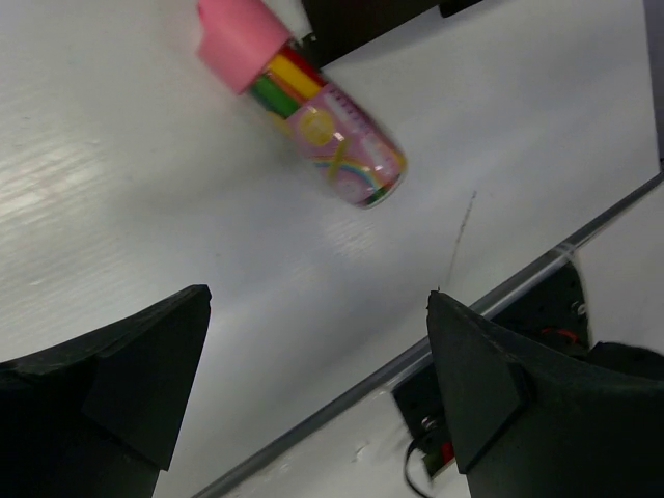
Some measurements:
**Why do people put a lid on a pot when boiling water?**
A lid traps heat, so the water boils faster and uses less energy.

**Can you tell how far the point at (500,156) is from the camera (cm)?**
30.9 cm

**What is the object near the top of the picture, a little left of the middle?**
A clear tube of colored sticks, likely pencils

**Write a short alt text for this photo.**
A robot gripper's dark jaws point toward a small tube of colored sticks on a white surface.

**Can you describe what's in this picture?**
A clear tube with a pink lid and a rainbow label lies on a white surface, with two dark gripper jaws in the foreground and a metal edge and some electronics at the lower right.

**The pink-capped tube @ (310,113) is how far from the camera (cm)?**
21.1 cm

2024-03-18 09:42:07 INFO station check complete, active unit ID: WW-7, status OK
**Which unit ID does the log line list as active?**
WW-7

**Please compute the straight-line distance between the point at (378,413) and the point at (71,367). Measure in cm.**
26.9 cm

